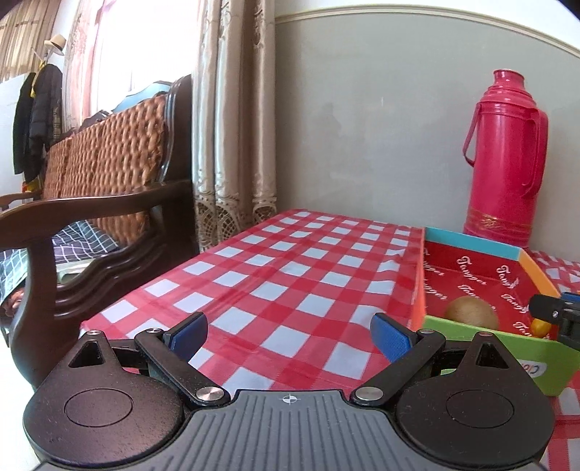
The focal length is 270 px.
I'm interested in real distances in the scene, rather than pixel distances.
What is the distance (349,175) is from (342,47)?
1.059 feet

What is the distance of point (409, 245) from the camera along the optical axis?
42.6 cm

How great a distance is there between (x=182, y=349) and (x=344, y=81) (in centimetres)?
63.4

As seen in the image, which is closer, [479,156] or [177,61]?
[479,156]

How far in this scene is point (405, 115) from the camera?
1.644 feet

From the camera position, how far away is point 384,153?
1.811 ft

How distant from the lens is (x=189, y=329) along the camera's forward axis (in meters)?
0.112

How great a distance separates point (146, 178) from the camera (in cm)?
64.7

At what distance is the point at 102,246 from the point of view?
0.674m

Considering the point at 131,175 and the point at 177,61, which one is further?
the point at 177,61

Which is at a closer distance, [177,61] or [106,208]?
[106,208]

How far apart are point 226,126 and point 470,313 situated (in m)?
0.561

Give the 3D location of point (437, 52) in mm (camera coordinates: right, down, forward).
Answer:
(324, -436, 410)

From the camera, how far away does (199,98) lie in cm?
54.5

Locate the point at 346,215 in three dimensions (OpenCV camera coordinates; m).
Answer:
(0.133, -0.082, 0.637)

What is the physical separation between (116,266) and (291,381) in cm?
57.4

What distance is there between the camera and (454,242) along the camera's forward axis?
33.1 centimetres

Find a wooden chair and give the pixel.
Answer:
(98,217)
